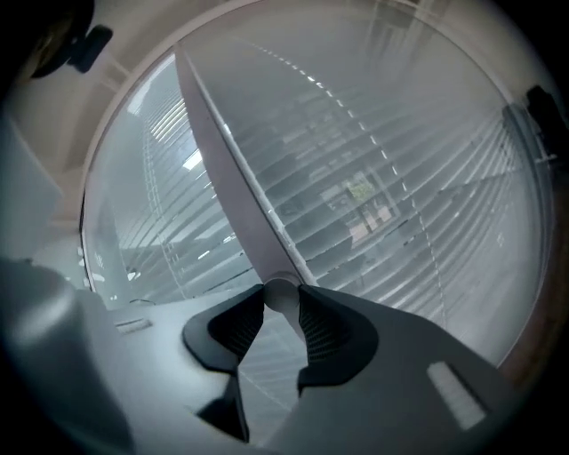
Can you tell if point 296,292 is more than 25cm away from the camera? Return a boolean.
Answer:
False
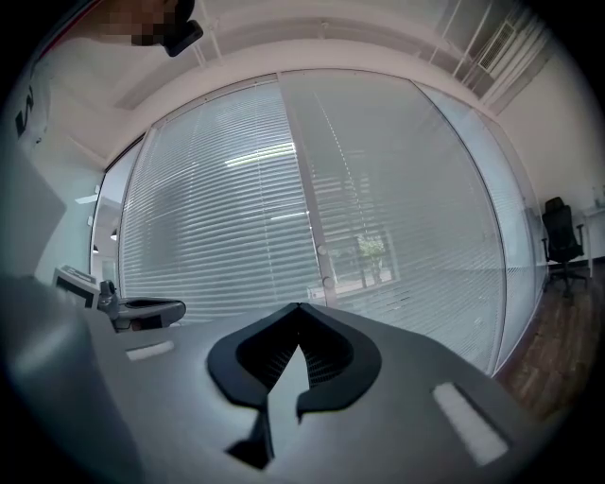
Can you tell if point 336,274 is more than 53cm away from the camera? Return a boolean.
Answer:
False
